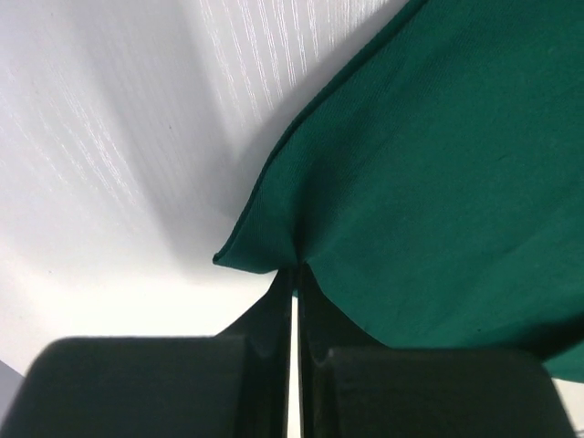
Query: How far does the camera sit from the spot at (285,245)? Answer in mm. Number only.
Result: 137
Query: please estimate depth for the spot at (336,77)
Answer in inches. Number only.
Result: 4.0
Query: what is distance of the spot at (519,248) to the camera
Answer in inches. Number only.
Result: 6.3
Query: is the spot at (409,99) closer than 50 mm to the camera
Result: no
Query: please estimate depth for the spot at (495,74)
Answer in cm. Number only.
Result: 10.5
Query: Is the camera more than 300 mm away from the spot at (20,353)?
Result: no
